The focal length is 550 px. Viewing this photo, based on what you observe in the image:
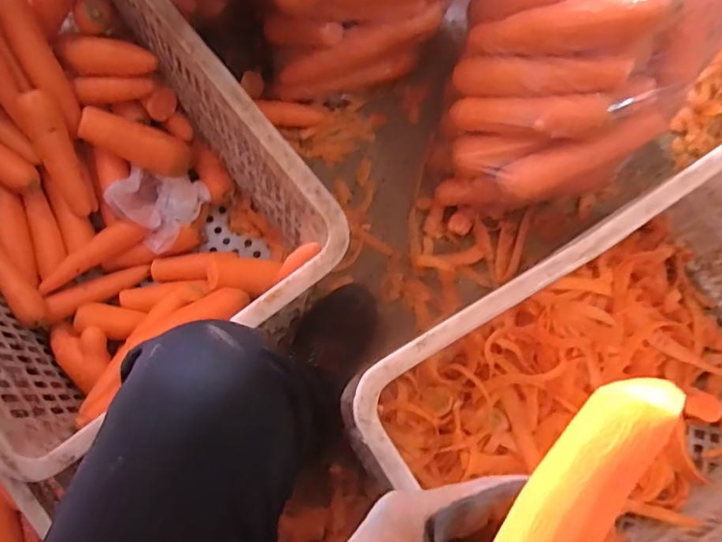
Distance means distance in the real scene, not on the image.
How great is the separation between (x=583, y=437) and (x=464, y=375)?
453 mm

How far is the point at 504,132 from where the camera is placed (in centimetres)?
68.7

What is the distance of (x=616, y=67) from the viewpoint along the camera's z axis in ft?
2.053

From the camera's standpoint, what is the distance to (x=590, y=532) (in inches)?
10.44

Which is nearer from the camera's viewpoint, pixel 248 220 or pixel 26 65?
pixel 26 65

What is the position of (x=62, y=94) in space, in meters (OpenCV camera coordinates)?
(-0.358, -0.211, 0.608)

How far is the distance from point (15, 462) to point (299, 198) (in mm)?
330

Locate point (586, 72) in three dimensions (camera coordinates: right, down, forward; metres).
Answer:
(0.231, -0.211, 0.635)

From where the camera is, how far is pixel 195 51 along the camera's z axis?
0.500 metres

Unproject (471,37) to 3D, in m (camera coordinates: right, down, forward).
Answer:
(0.122, -0.274, 0.676)

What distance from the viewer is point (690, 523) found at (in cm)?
68.7

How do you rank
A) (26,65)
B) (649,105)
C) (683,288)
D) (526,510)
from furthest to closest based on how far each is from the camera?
(683,288), (649,105), (26,65), (526,510)

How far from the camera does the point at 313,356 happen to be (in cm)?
66.1

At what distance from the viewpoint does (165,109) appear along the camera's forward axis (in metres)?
0.664

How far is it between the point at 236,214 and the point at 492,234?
13.81 inches

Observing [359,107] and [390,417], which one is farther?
[359,107]

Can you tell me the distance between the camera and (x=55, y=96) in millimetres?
601

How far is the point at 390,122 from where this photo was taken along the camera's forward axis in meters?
0.806

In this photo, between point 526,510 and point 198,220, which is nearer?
point 526,510

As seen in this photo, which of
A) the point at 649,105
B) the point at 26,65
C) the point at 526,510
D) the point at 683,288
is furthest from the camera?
the point at 683,288

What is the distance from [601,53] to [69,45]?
1.957 feet

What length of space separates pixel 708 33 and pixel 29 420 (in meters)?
0.779

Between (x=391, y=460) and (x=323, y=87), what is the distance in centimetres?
49.4
